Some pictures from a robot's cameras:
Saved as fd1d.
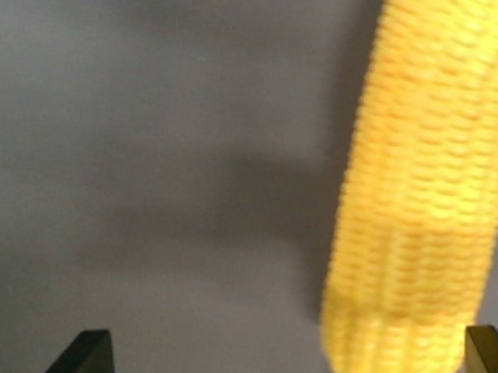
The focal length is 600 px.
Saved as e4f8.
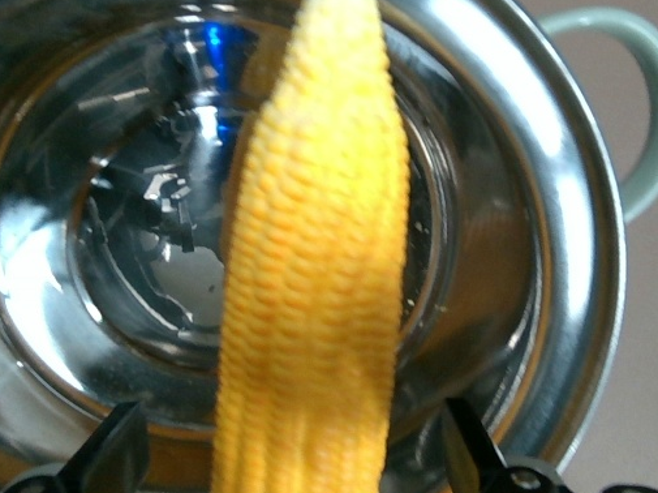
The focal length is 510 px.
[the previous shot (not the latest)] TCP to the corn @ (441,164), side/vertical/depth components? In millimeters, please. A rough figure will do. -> It's 42 millimetres to the right, 46 millimetres up and 8 millimetres forward.
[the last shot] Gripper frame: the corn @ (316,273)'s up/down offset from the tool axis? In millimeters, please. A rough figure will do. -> Shift 48 millimetres up to line up.
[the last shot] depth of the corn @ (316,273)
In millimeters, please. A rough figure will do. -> Depth: 140 millimetres.
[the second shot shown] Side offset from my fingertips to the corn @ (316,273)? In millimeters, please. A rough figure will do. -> That's 7 millimetres to the right.
